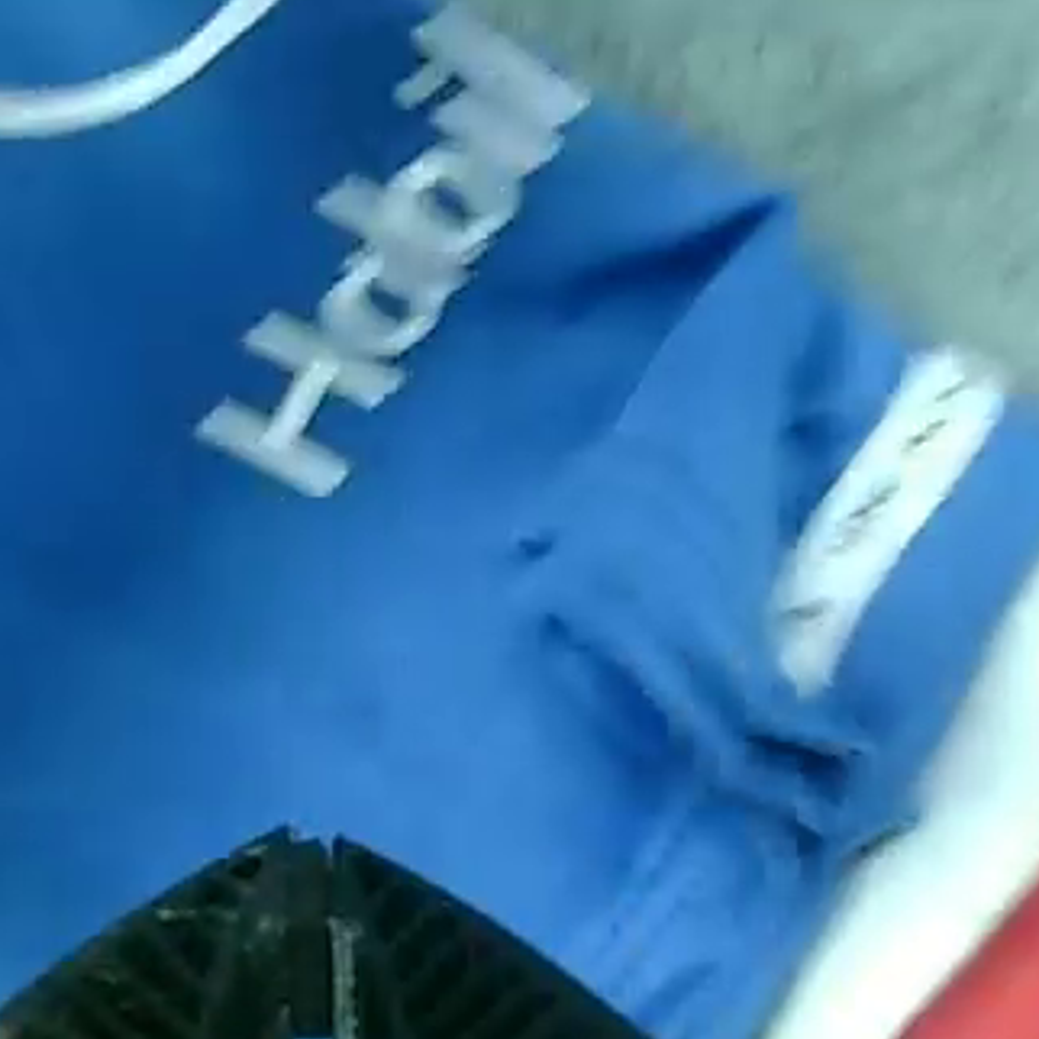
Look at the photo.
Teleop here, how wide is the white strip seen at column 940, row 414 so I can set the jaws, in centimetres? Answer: 1.2 cm
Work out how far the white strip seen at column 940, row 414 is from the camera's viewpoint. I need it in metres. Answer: 0.193 m
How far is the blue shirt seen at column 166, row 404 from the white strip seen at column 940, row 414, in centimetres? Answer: 10.3 cm
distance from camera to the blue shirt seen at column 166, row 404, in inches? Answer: 7.8 in
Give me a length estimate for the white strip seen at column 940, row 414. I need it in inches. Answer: 1.8 in
